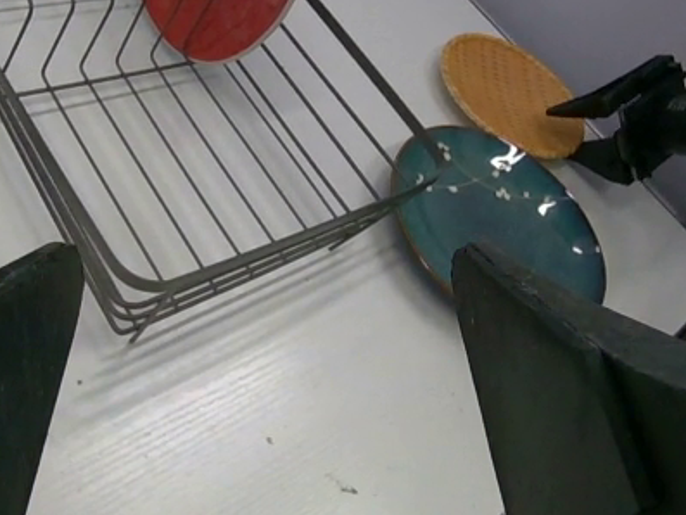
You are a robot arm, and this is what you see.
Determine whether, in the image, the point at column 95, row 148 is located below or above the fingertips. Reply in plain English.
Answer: In the image, the point at column 95, row 148 is above the fingertips.
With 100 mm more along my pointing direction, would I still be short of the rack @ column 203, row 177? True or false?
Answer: True.
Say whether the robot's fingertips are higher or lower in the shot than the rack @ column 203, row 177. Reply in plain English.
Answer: In the shot, the robot's fingertips appear lower than the rack @ column 203, row 177.
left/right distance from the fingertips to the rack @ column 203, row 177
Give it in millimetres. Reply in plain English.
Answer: Just about 62 mm left.
